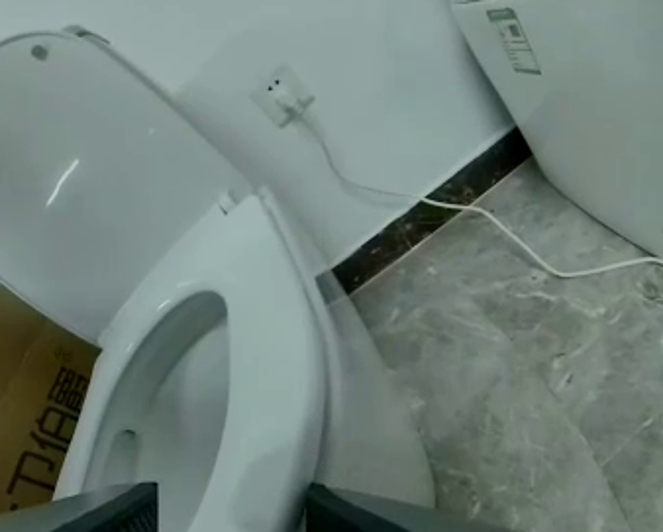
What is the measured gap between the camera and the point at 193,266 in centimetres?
29.6

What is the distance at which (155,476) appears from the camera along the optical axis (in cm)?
24.7

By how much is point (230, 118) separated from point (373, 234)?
0.386 metres

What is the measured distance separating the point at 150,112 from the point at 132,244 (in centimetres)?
16.1

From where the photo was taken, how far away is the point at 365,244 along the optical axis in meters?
0.719

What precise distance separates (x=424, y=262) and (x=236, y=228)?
518 mm

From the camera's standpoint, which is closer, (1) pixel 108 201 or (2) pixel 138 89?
(2) pixel 138 89

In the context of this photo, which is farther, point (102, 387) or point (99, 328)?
point (99, 328)

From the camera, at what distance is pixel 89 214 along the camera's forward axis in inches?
11.58

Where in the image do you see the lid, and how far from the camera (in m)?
[51,175], 0.261 m

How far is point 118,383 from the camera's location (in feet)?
0.898

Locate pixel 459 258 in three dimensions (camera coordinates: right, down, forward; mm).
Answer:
(272, -23, 661)

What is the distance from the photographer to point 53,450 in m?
0.243

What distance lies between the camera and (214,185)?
1.077 ft

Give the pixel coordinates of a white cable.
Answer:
(532, 254)

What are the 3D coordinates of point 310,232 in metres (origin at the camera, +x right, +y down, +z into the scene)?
(-0.043, -0.073, 0.669)

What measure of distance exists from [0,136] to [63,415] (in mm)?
426

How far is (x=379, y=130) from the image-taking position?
61.6cm
